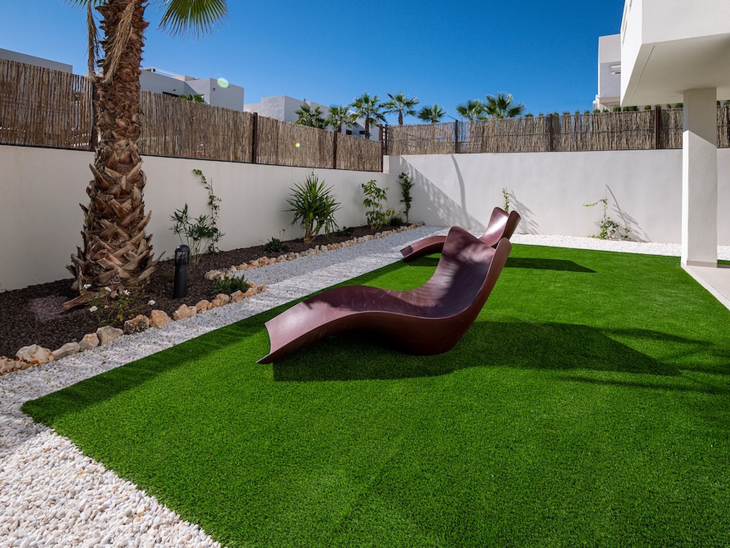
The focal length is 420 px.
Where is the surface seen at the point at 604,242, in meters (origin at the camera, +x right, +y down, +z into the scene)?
(6.08, -0.81, 10.30)

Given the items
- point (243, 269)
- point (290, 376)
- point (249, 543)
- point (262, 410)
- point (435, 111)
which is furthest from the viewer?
point (435, 111)

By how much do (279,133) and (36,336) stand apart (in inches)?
265

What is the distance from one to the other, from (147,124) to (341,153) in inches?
224

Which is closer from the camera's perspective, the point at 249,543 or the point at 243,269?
the point at 249,543

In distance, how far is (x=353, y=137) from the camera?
11.9 m

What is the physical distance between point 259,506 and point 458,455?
39.3 inches

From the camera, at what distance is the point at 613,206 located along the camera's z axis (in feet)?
34.8

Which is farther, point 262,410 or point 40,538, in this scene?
point 262,410

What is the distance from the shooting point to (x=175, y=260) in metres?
5.34

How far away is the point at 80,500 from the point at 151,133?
6108 mm

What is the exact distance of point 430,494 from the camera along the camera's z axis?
6.31 ft

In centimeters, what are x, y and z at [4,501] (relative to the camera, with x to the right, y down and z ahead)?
(-161, 102, 201)

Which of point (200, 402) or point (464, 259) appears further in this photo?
point (464, 259)

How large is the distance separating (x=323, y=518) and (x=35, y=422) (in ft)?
6.54

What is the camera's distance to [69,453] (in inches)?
92.0

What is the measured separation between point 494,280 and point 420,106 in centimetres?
2540

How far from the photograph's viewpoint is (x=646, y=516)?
1742mm

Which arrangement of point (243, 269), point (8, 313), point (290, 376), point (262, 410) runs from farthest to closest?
1. point (243, 269)
2. point (8, 313)
3. point (290, 376)
4. point (262, 410)

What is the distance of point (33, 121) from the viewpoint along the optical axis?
5.13 metres

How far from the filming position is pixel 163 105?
6.89 metres

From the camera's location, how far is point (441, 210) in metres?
13.2

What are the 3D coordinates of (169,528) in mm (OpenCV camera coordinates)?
(-795, 1039, 1802)
